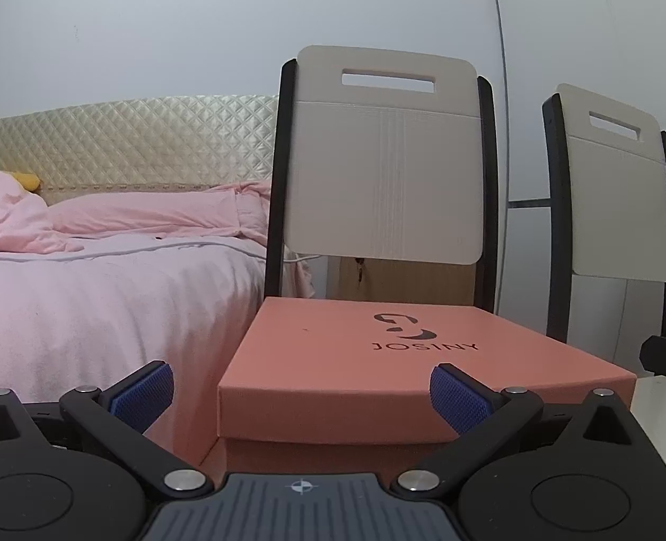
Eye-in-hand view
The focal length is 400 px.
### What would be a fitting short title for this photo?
Gripper facing a box in a bedroom

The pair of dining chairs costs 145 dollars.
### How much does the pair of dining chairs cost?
The pair of dining chairs costs 145 dollars.

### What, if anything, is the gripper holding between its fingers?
The gripper doesn't appear to be holding anything.

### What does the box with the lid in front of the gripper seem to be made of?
Cardboard

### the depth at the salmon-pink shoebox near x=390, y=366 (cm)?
24.7 centimetres.

